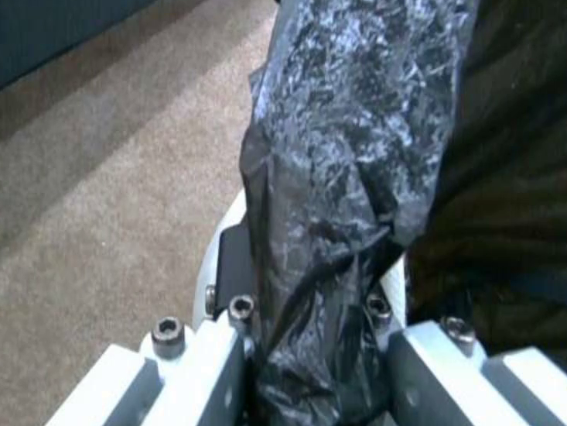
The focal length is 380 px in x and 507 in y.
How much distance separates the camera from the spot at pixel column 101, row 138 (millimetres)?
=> Close to 597 millimetres.
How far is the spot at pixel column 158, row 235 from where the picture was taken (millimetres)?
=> Around 545 millimetres.
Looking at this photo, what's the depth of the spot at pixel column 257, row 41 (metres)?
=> Looks like 0.853 metres.
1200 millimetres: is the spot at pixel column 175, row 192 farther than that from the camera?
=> no
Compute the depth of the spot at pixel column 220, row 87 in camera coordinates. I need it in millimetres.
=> About 749 millimetres from the camera.
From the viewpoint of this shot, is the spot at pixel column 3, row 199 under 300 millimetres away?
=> no
